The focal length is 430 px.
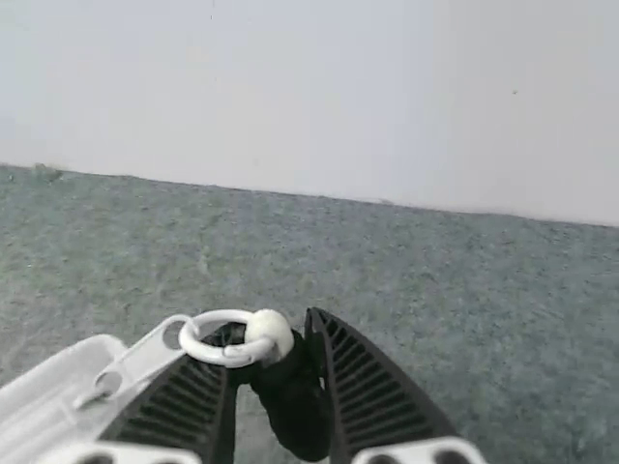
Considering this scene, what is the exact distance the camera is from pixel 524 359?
0.332 meters

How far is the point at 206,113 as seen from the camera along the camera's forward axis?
440 mm

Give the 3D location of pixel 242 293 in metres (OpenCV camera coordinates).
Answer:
(-0.068, 0.054, 0.387)

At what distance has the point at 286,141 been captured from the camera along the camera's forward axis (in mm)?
450

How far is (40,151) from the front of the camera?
0.507 metres

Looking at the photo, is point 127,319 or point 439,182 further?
point 439,182

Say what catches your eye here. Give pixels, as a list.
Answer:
- zip ring [224, 338]

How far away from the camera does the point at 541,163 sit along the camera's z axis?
1.360ft

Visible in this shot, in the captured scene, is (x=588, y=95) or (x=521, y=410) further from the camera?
(x=588, y=95)

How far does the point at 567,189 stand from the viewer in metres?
0.428

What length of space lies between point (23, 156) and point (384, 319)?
0.463 metres

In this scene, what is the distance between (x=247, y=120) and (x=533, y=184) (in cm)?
29.1

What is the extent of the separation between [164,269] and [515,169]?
348 mm

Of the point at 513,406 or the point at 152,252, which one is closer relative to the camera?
the point at 513,406

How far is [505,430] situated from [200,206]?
35.3 cm

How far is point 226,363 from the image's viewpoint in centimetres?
10.3

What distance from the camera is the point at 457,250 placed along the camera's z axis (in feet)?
1.336

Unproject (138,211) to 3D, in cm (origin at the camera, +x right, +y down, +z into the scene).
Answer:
(-19.5, -2.3, 47.4)
